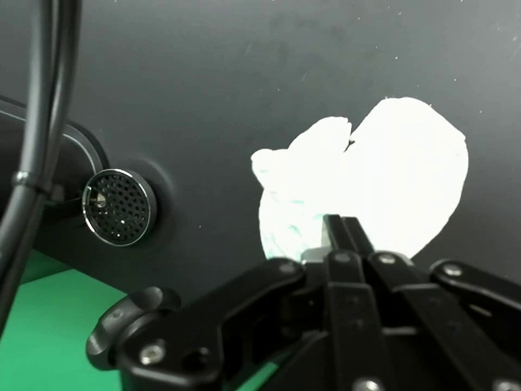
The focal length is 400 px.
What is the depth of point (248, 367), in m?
0.108
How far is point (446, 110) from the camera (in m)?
0.387
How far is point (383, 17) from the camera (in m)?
0.385
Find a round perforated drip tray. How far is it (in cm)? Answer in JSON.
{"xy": [118, 200], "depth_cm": 46.0}
